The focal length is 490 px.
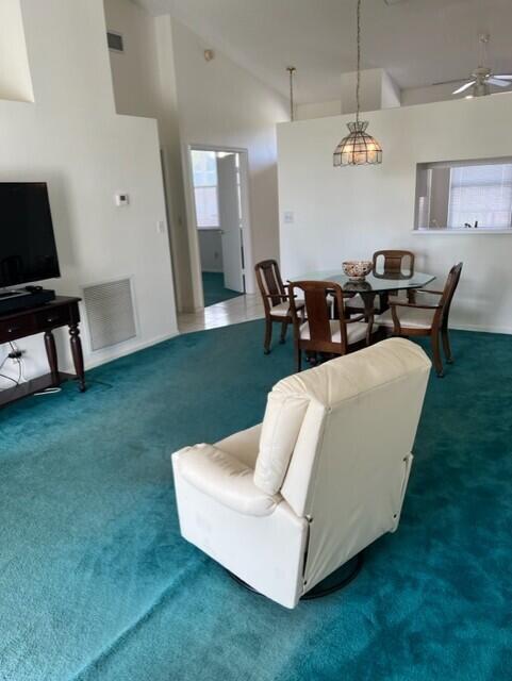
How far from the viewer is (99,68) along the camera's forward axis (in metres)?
4.23

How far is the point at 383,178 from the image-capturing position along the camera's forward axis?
5.34m

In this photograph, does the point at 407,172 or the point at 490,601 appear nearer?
the point at 490,601

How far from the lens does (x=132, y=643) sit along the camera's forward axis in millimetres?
1662

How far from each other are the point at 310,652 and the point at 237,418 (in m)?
1.82

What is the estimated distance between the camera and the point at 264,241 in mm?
7773

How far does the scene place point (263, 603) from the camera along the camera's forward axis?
5.92 feet

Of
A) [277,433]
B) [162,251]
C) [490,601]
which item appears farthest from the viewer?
[162,251]

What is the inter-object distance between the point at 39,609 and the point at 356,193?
4931 millimetres

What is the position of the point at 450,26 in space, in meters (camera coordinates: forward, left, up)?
(5.16, -2.04, 3.30)

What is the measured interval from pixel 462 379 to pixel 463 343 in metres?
1.03

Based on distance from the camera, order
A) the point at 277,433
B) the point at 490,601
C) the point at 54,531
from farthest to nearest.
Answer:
the point at 54,531, the point at 490,601, the point at 277,433

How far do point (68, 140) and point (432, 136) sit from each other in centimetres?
347

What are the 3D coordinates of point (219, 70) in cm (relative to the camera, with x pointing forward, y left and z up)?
(648, 48, 355)

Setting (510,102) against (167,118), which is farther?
(167,118)

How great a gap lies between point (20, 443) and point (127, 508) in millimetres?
1119

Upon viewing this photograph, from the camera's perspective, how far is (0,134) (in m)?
3.53

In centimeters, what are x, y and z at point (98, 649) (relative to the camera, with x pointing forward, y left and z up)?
(165, 53, -103)

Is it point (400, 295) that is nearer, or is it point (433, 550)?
point (433, 550)

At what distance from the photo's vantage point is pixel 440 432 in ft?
9.92

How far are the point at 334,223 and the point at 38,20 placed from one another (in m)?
3.42

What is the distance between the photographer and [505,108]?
181 inches

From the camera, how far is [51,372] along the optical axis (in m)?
3.85
